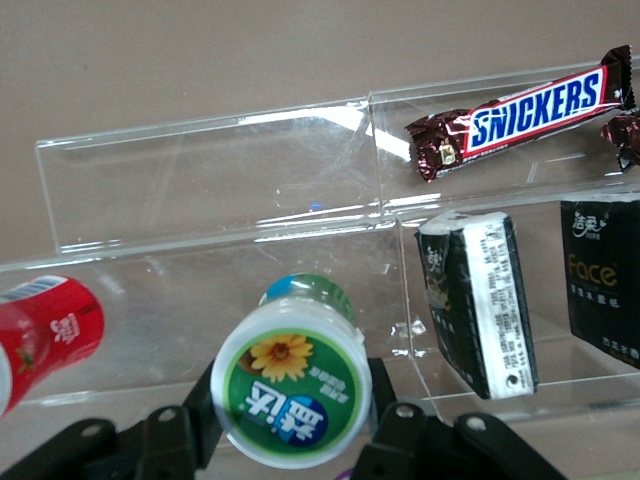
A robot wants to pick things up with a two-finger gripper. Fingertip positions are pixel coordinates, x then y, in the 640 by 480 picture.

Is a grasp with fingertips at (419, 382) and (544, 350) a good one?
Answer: Yes

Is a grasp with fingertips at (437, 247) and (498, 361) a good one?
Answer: No

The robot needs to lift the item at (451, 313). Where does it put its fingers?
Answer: [[390, 316], [543, 272]]

